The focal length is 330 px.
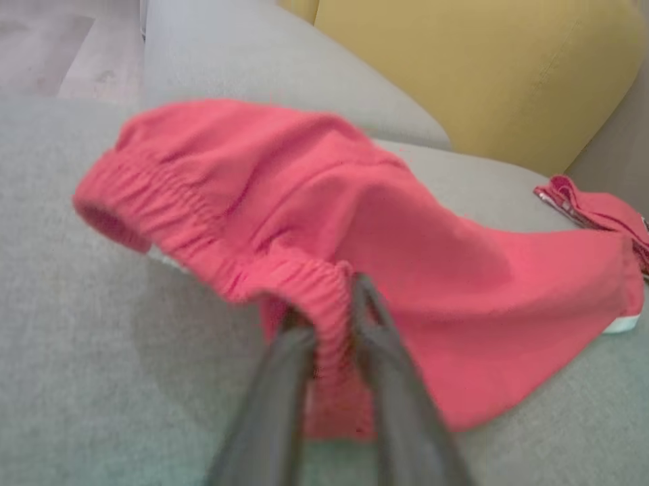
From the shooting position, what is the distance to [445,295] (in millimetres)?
150

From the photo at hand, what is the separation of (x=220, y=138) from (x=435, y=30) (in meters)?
0.891

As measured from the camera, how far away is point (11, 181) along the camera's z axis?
0.537 feet

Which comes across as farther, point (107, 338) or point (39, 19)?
point (39, 19)

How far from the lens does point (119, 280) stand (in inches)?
5.40

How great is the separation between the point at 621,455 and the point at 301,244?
19.4 cm

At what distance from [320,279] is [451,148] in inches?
27.92

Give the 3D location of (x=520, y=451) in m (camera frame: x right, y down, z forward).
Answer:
(0.085, 0.091, 0.135)

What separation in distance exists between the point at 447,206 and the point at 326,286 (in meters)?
0.223

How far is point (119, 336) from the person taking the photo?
12.0cm

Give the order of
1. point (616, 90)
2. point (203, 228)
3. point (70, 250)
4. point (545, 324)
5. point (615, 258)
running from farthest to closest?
point (616, 90) → point (615, 258) → point (545, 324) → point (70, 250) → point (203, 228)

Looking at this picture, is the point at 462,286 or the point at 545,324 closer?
the point at 462,286

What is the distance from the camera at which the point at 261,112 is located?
0.394 feet

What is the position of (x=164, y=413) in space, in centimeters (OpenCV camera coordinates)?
(-5.2, 5.6, 10.6)

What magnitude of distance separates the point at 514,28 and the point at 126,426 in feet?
2.709

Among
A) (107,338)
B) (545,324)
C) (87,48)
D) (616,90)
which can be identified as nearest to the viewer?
(107,338)

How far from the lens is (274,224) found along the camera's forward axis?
0.342 ft

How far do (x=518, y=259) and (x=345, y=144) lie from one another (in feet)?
0.482

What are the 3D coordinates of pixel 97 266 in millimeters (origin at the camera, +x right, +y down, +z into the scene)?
(-95, 10, 139)

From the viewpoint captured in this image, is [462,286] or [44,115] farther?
[44,115]

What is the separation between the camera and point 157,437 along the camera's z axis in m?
0.100

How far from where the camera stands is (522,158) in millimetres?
697

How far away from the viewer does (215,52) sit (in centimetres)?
55.1
